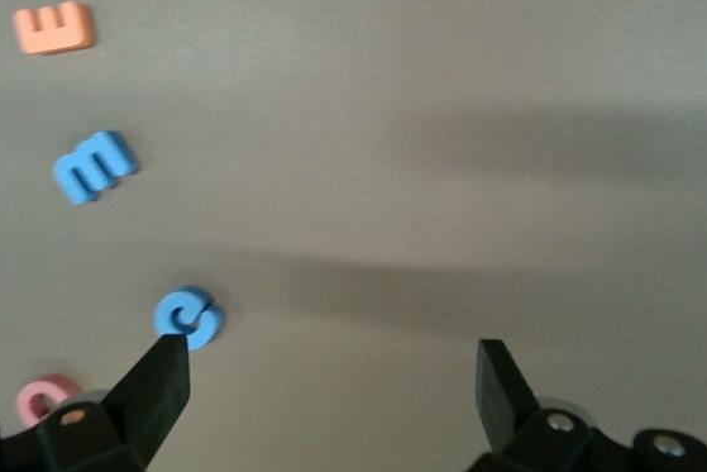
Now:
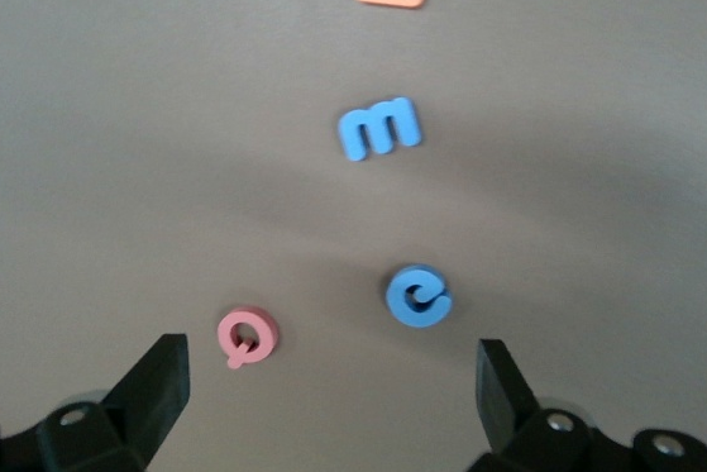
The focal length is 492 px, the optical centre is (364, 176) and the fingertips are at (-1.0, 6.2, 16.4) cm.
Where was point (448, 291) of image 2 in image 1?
[212, 304]
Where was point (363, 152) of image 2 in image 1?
[84, 193]
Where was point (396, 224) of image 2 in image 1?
[143, 253]
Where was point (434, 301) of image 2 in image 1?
[199, 319]
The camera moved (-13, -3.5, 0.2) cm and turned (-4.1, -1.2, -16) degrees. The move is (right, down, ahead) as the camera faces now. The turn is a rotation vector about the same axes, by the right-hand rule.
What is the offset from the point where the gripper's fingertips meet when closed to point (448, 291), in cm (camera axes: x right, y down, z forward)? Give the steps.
Match in image 1: (212, 304)
Lens distortion: small
Corrected for the turn = (212, 304) rotated by (4.1, 1.2, 16) degrees = (201, 223)
Parallax in x = 201 - 448 = -247 px
Pixels from centre = 201 - 364 = -163 px
Depth = (focal length * move right - pixels from centre * move ahead) / parallax = (492 * (-13) - (-163) * 0.2) / (-247) = (-6396 - (-32.6)) / (-247) = -6363.4 / (-247) = 25.8 cm
Right of the camera = (x - centre x) * depth / focal length = (448 - 364) * 25.8 / 492 = 4.4 cm
Down from the camera = (y - centre y) * depth / focal length = (291 - 176) * 25.8 / 492 = 6.0 cm
From the fingertips = (right, down, depth) - fingertips = (4.4, 6.0, 25.8) - (-1.0, 6.2, 16.4) = (5.4, -0.2, 9.4) cm
Between the fingers? no
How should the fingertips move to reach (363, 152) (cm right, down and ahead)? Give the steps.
Match in image 1: (84, 193)
Lens distortion: small
Corrected for the turn = (84, 193) rotated by (4.1, 1.2, 16) degrees = (107, 82)
Parallax in x = 107 - 363 = -256 px
Pixels from centre = 107 - 364 = -257 px
Depth = (focal length * move right - pixels from centre * move ahead) / parallax = (492 * (-13) - (-257) * 0.2) / (-256) = (-6396 - (-51.4)) / (-256) = -6344.6 / (-256) = 24.8 cm
Right of the camera = (x - centre x) * depth / focal length = (363 - 364) * 24.8 / 492 = -0.1 cm
Down from the camera = (y - centre y) * depth / focal length = (152 - 176) * 24.8 / 492 = -1.2 cm
From the fingertips = (right, down, depth) - fingertips = (-0.1, -1.2, 24.8) - (-1.0, 6.2, 16.4) = (0.9, -7.4, 8.4) cm
Between the fingers? no
